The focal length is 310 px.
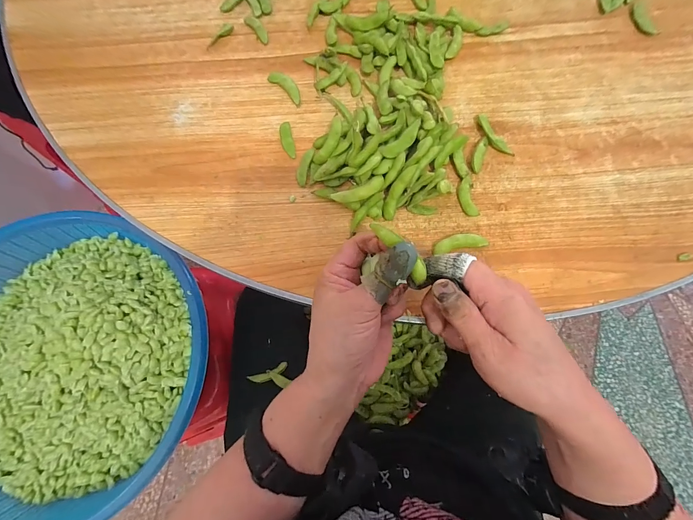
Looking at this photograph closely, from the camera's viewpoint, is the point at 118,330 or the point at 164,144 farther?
the point at 118,330

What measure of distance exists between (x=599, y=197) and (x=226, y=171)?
38.9cm

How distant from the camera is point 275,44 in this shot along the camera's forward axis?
38.2 centimetres

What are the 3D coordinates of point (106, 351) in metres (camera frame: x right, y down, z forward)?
(-0.289, 0.110, 0.377)

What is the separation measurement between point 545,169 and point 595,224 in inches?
2.90

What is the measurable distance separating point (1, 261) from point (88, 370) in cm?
26.7

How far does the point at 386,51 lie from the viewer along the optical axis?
1.163ft

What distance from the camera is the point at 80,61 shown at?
14.68 inches

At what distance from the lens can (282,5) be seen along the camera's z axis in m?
0.396

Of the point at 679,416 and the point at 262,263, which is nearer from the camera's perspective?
the point at 262,263

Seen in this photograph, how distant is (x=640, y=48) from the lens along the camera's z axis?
0.370 metres

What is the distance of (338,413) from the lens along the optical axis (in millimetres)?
233

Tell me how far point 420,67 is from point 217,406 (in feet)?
1.943

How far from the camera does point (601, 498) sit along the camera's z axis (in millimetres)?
216

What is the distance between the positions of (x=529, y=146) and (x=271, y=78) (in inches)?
11.81

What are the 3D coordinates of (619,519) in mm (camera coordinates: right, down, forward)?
(185, 175, 212)

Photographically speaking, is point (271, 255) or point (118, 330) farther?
point (118, 330)

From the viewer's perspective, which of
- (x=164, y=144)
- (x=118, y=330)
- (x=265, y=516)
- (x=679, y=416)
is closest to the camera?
(x=265, y=516)

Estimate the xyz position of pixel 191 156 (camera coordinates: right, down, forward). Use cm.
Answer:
(-16.8, -11.2, 34.1)

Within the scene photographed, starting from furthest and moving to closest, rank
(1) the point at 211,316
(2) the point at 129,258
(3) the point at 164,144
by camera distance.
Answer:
(1) the point at 211,316 > (2) the point at 129,258 > (3) the point at 164,144

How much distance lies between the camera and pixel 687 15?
0.379 metres

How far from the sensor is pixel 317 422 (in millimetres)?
227

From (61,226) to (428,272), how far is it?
559 mm
